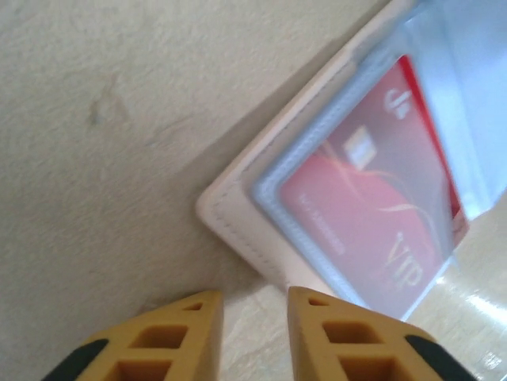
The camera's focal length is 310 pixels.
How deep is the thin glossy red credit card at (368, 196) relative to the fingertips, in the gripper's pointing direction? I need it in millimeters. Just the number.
16
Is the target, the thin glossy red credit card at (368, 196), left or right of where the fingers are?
right
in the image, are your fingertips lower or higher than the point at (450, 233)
lower
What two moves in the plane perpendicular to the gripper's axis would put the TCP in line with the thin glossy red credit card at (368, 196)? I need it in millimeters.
right by 36 / up by 27
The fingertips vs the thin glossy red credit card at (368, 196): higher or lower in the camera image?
lower
